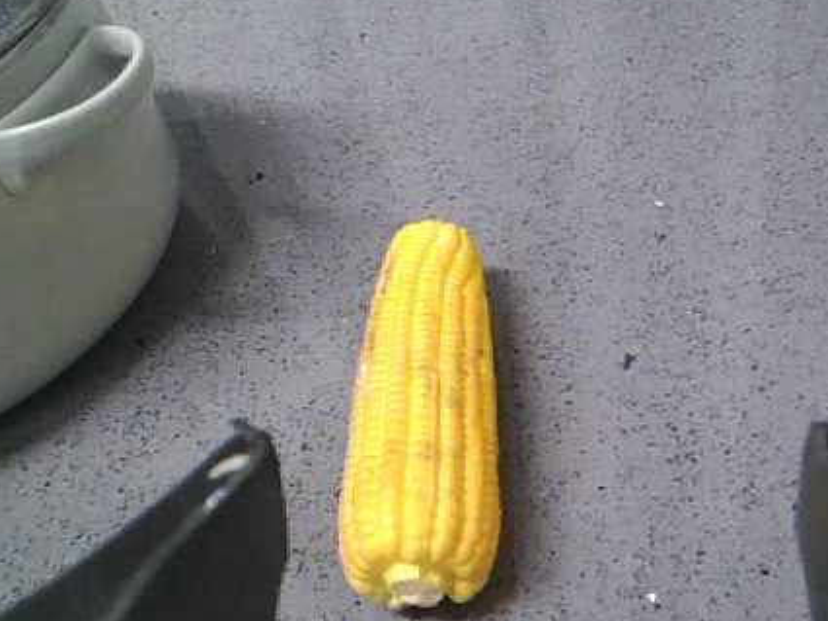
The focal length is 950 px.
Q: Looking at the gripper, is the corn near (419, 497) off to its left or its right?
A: Should be left.
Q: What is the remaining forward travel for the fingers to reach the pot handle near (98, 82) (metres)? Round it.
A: The pot handle near (98, 82) is 0.26m ahead.
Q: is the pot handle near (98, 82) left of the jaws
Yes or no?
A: Yes.
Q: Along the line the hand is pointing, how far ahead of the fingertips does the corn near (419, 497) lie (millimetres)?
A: 141mm or so.
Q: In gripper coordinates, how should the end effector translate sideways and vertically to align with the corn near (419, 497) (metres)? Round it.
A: You'd move 0.03m left and 0.10m down.
